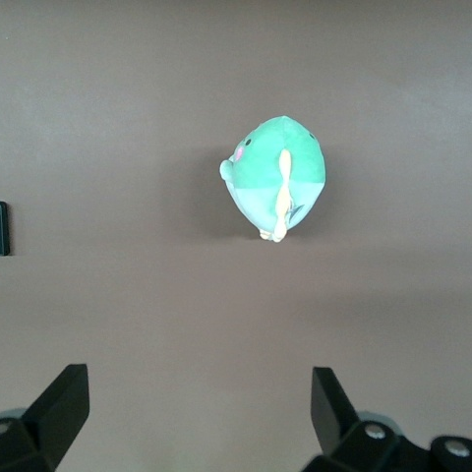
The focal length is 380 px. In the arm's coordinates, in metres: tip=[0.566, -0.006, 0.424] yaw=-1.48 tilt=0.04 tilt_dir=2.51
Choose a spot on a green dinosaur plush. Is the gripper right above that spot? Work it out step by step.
Green dinosaur plush: pixel (275, 176)
Going straight down, the gripper lands at: (226, 235)
Error right in the picture: about 0.057 m
Error up in the picture: about 0.087 m
Picture right, in the arm's axes = (cos(yaw), sin(yaw)) = (cos(-1.48), sin(-1.48)) = (0.091, -0.996)
Picture up, in the arm's axes = (-sin(yaw), cos(yaw)) = (0.996, 0.091)
Move = error right * picture right + error up * picture up = 0.057 * (0.091, -0.996) + 0.087 * (0.996, 0.091) = (0.092, -0.049) m
Goal = tip + move = (0.566, -0.006) + (0.092, -0.049) = (0.658, -0.055) m
Length of the move = sqrt(0.092^2 + (-0.049)^2) = 0.104 m
Lined up (within 0.02 m)? 0.104 >= 0.02, so no
